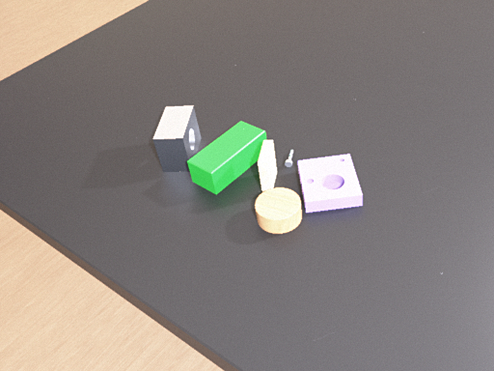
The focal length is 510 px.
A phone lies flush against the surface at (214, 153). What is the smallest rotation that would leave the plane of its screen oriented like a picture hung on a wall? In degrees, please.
Roughly 90 degrees.
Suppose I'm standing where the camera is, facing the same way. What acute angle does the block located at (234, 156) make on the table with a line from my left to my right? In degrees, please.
Roughly 48 degrees.
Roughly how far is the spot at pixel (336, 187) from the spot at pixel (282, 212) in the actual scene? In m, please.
Roughly 0.08 meters.
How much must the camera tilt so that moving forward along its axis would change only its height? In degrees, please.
Roughly 48 degrees.
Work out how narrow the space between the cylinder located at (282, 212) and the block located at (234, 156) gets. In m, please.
Roughly 0.06 meters.
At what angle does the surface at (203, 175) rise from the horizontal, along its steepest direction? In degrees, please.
Roughly 89 degrees.
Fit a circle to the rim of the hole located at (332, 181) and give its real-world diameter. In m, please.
Roughly 0.03 meters.
